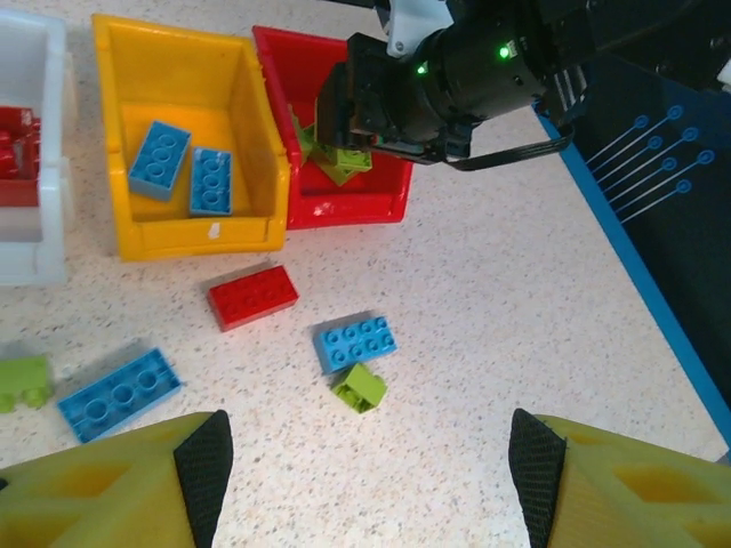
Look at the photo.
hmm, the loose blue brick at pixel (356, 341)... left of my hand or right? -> Left for the loose blue brick at pixel (356, 341).
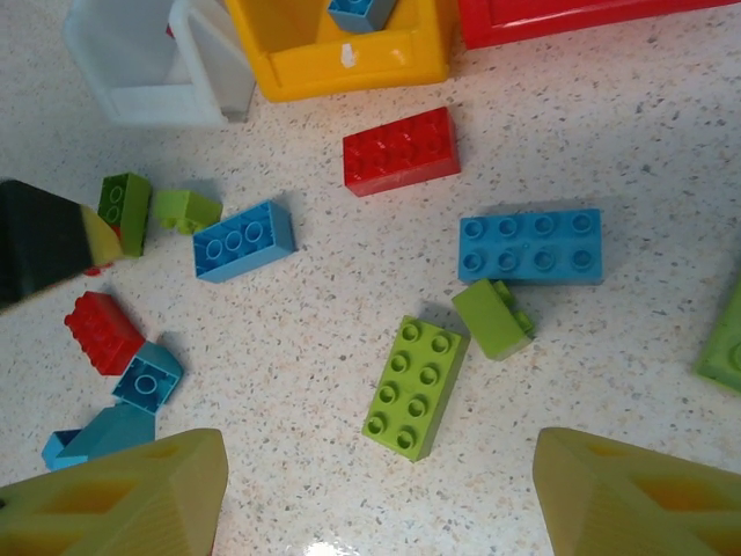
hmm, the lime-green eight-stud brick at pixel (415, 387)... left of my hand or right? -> Right for the lime-green eight-stud brick at pixel (415, 387).
